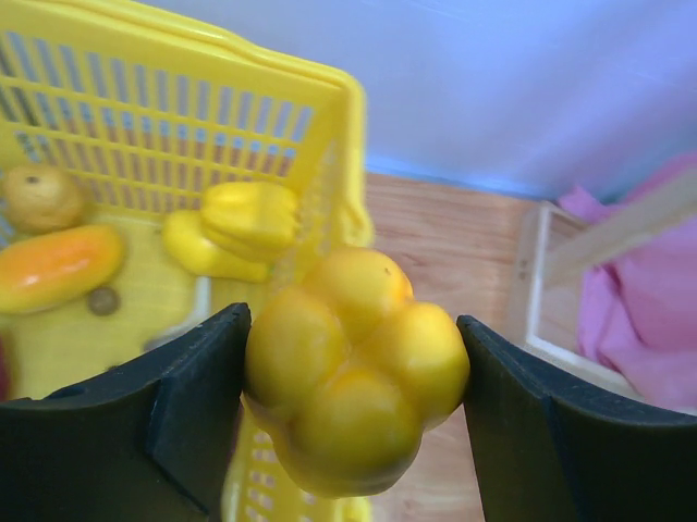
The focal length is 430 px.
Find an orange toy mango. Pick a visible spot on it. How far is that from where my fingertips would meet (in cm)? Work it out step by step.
Where the fingertips would meet: pixel (353, 317), depth ≈ 14.9 cm
Orange toy mango: pixel (51, 269), depth ≈ 37.3 cm
Forward = object depth − fingertip depth = 37.3 − 14.9 = 22.4 cm
Right of the fingertips ≈ -26.9 cm
Down from the fingertips ≈ -1.5 cm
Straight-line distance = √(forward² + right² + down²) = √(22.4² + (-26.9)² + (-1.5)²) = 35.0 cm
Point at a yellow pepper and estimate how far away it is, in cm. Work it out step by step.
Location: (356, 367)
Edges: (275, 451), (418, 302)
Size in pixels = √((418 − 275)² + (451 − 302)²) = 207 px
Real size ≈ 6.1 cm
Depth = focal length × real size / size in pixels = 430 × 6.1 / 207 = 12.7 cm
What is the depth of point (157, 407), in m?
0.08
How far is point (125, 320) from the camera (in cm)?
42.5
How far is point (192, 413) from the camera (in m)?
0.10
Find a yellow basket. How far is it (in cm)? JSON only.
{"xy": [154, 103], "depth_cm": 33.7}
